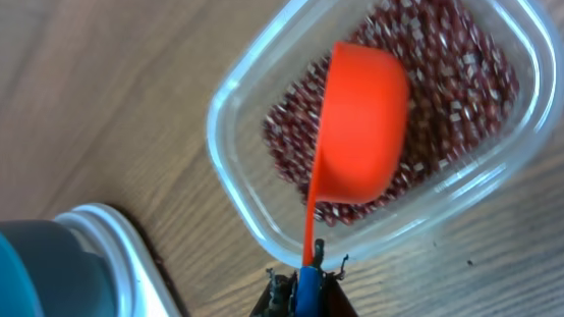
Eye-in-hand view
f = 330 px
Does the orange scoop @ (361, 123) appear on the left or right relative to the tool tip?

right

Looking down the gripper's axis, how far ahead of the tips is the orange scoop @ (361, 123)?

roughly 0.06 m

